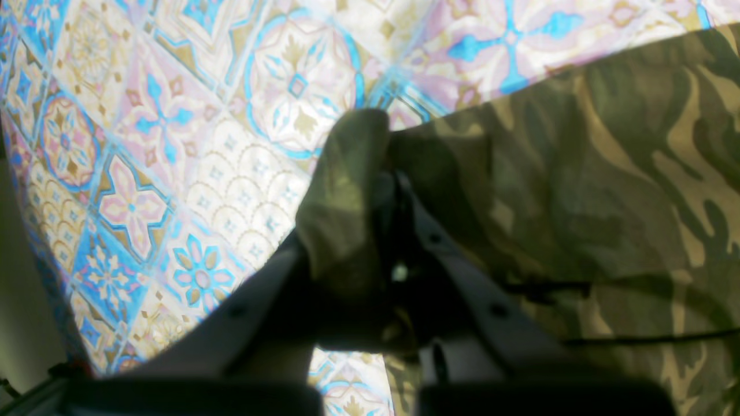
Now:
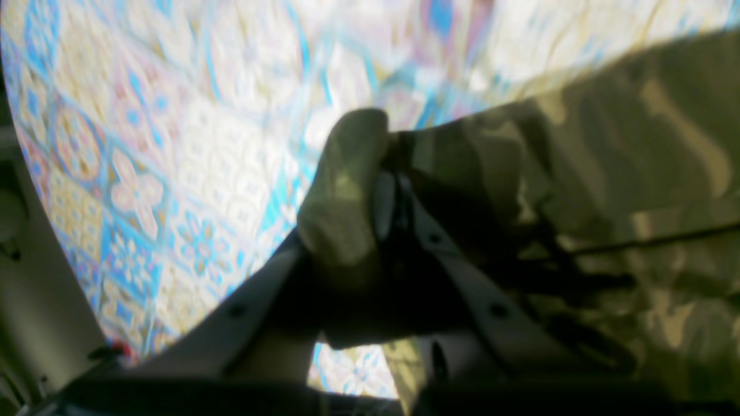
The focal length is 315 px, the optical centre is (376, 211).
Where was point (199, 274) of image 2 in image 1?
[191, 303]
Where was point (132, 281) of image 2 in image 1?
[106, 299]
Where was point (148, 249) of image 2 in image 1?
[134, 268]
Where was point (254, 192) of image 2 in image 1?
[274, 229]
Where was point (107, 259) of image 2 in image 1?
[81, 270]
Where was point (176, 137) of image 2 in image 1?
[193, 157]
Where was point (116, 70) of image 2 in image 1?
[133, 74]
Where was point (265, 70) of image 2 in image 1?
[311, 104]
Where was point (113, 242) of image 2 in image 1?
[92, 254]
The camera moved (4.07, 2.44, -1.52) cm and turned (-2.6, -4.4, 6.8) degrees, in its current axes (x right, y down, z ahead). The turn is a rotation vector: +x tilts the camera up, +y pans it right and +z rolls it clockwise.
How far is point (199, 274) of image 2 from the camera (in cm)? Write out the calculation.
Match in image 1: (191, 303)
Lens distortion: small
With the camera's turn undone = (191, 303) rotated by (2.6, 4.4, -6.8) degrees = (235, 303)
Parallax in x = 235 - 199 = 36 px
Pixels from centre = 235 - 376 = -141 px
Depth = (focal length * move right - pixels from centre * move ahead) / parallax = (315 * 4.07 - (-141) * (-1.52)) / 36 = (1282.05 - 214.32) / 36 = 1067.73 / 36 = 29.7 cm
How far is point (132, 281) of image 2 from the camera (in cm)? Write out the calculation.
Match in image 1: (106, 299)
Lens distortion: small
With the camera's turn undone = (106, 299) rotated by (2.6, 4.4, -6.8) degrees = (159, 307)
Parallax in x = 159 - 132 = 27 px
Pixels from centre = 159 - 376 = -217 px
Depth = (focal length * move right - pixels from centre * move ahead) / parallax = (315 * 4.07 - (-217) * (-1.52)) / 27 = (1282.05 - 329.84) / 27 = 952.21 / 27 = 35.3 cm
